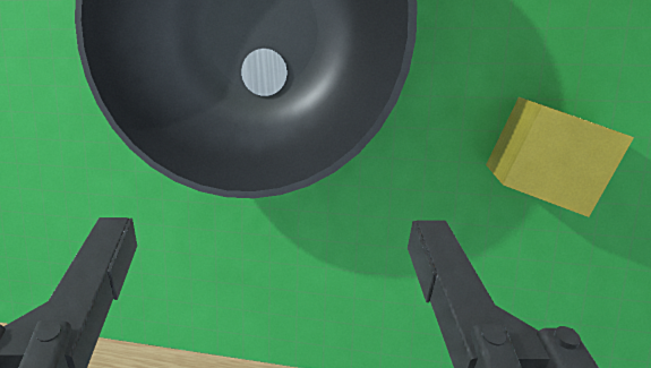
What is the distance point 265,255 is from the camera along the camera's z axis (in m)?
0.251

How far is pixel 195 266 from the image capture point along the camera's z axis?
258mm

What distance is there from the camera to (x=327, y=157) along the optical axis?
193 millimetres

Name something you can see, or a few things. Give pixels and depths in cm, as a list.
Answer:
- coin (264, 71): 21.8 cm
- cube (556, 156): 18.8 cm

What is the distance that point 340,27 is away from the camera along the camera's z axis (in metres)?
0.209

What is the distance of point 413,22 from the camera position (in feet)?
0.550

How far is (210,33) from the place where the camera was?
21.8 centimetres

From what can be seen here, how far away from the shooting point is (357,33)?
0.203 meters

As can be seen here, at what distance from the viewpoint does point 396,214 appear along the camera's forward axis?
0.775 feet
